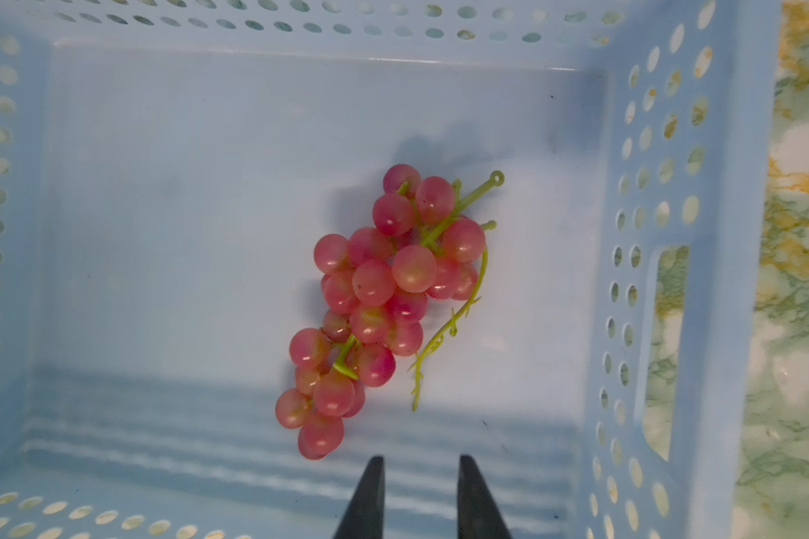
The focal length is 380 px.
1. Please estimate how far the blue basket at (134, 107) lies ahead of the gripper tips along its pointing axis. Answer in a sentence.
In the pointing direction, the distance still to close between the jaws and the blue basket at (134, 107) is 6 in.
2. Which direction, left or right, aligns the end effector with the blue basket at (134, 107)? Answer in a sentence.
Relative to the gripper, the blue basket at (134, 107) is on the left.
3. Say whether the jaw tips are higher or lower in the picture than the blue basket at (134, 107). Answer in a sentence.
The jaw tips are lower in the picture.
